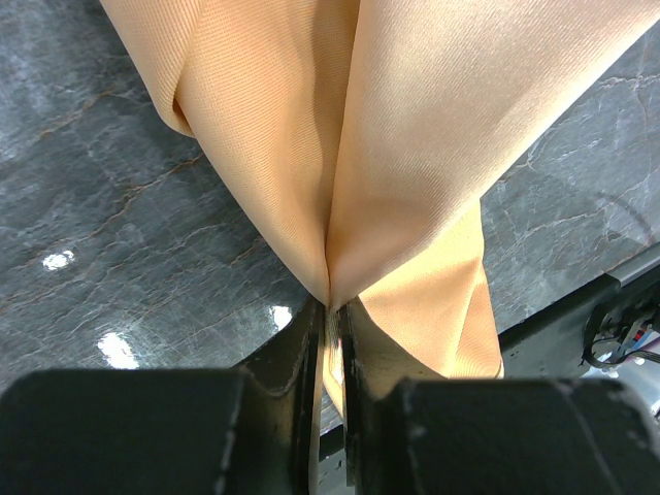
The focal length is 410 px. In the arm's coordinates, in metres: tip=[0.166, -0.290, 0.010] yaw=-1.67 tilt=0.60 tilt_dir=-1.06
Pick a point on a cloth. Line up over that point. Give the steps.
Cloth: at (358, 124)
Spot straight below the gripper: (325, 292)
Gap right in the image ≈ 0.001 m
Gap up in the image ≈ 0.066 m
Image right, in the arm's axes = (cos(yaw), sin(yaw)) = (cos(-1.67), sin(-1.67)) = (-0.099, -0.995)
Image up, in the arm's axes = (-sin(yaw), cos(yaw)) = (0.995, -0.099)
Move = gap right × image right + gap up × image up = 0.001 × (-0.099, -0.995) + 0.066 × (0.995, -0.099) = (0.066, -0.008) m
Target = tip + move = (0.166, -0.290) + (0.066, -0.008) = (0.232, -0.298) m
Length of the move = √(0.066² + (-0.008)²) = 0.066 m
Lined up before moving (within 0.02 m)? 0.066 ≥ 0.02, so no
